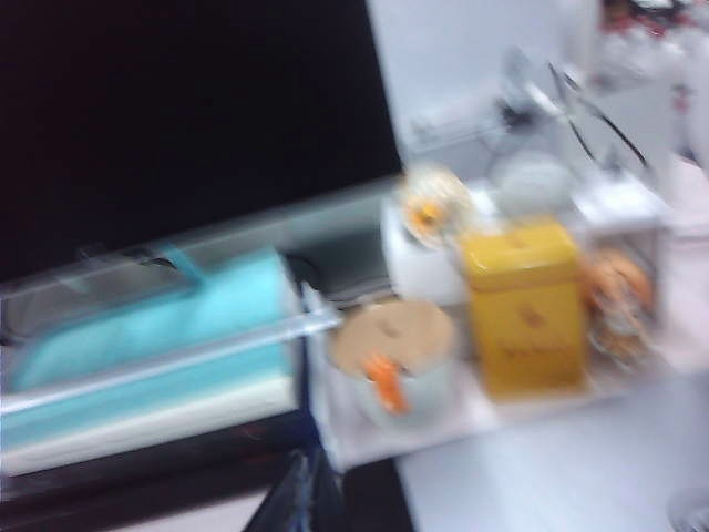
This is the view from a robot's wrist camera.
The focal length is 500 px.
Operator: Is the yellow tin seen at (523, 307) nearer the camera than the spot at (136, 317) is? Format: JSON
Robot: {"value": true}
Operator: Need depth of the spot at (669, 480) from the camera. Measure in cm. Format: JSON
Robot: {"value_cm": 31.8}
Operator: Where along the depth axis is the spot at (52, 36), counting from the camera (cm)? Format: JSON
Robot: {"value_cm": 34.1}
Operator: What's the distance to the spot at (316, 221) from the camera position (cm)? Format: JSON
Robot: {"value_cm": 61.9}
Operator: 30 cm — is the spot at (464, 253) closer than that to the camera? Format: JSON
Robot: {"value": false}
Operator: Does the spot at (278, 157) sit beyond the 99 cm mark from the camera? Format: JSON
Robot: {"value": false}
